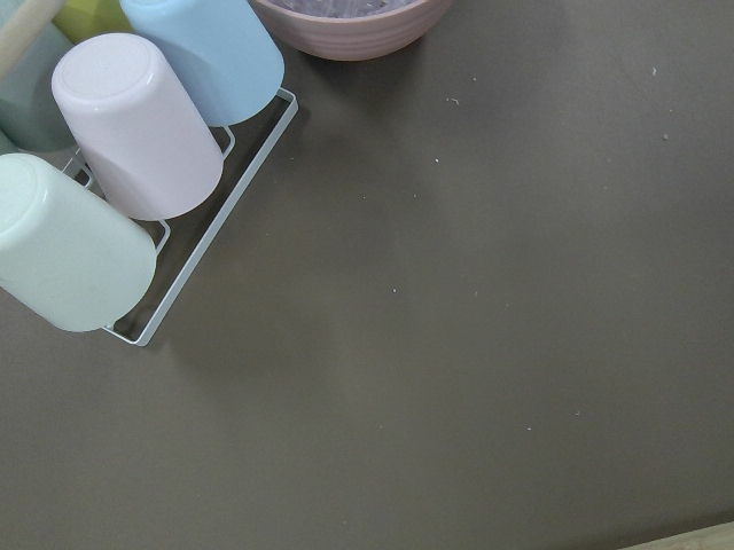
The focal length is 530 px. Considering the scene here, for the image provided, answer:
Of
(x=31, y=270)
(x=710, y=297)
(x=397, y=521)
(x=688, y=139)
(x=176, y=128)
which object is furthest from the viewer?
(x=688, y=139)

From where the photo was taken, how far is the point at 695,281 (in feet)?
1.273

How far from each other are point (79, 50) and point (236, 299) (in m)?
0.189

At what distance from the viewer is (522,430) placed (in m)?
0.366

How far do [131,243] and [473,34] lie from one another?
12.80 inches

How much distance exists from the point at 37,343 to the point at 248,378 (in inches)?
6.34

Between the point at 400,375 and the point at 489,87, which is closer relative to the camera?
the point at 400,375

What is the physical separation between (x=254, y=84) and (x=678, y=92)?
0.338 m

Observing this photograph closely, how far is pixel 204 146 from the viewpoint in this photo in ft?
1.021

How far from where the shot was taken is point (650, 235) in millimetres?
398

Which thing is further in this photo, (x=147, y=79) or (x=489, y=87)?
(x=489, y=87)

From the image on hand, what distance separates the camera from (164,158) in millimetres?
290

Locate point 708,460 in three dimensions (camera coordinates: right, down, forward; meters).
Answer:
(0.229, 0.122, 0.357)

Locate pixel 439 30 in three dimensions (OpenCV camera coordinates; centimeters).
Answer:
(6.1, -21.0, 45.1)

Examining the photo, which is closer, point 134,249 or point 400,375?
point 134,249

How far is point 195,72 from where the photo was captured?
0.301 m

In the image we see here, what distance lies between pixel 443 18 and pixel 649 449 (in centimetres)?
37.2

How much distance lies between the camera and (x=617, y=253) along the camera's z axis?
39.5 cm

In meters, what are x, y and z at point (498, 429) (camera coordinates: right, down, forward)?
(0.090, 0.104, 0.367)

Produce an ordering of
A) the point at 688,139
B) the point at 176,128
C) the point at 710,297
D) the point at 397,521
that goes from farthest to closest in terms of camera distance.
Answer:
1. the point at 688,139
2. the point at 710,297
3. the point at 397,521
4. the point at 176,128

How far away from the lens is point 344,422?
0.371 meters

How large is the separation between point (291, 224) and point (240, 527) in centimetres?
21.7

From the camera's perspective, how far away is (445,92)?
0.435m
